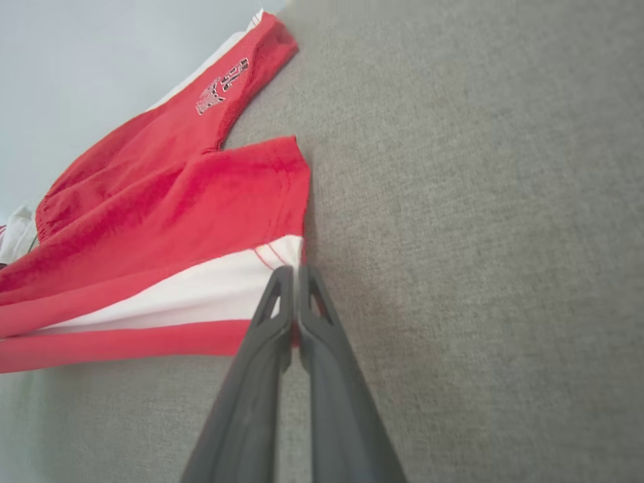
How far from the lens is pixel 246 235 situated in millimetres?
203

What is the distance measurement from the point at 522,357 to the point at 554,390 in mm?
13

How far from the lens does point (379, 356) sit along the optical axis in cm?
13.7

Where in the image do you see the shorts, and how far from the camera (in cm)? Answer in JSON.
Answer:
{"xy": [166, 221], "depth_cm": 23.6}

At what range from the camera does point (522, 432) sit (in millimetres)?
102

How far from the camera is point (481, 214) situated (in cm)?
14.2

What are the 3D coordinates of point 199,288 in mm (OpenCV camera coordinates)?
(-69, 26, 180)

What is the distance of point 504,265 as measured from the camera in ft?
0.421

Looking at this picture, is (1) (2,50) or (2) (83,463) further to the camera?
(1) (2,50)

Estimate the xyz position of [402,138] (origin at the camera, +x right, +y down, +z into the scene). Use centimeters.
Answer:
(4.4, -5.6, 18.5)

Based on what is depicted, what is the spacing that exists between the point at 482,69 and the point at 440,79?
0.022 m

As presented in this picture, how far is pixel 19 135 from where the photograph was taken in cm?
67.8

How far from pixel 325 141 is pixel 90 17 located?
540 mm

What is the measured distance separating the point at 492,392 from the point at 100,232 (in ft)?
0.938

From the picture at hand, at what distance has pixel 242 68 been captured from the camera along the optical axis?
0.901ft

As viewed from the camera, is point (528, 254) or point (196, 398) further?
point (196, 398)

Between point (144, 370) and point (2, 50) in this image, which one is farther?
point (2, 50)

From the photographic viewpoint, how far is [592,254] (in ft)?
0.379
